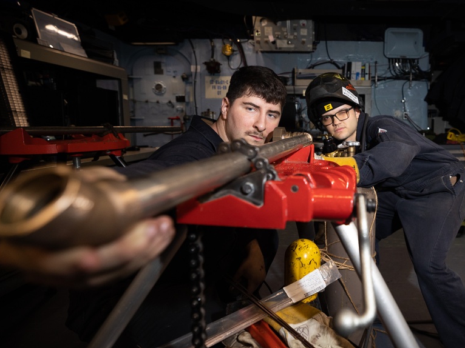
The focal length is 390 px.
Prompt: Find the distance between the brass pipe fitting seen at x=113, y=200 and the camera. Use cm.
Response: 50.0 centimetres

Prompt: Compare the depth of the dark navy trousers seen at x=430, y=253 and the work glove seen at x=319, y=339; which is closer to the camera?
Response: the work glove

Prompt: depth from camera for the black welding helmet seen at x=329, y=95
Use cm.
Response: 171.3 centimetres

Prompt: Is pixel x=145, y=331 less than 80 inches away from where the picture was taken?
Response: yes

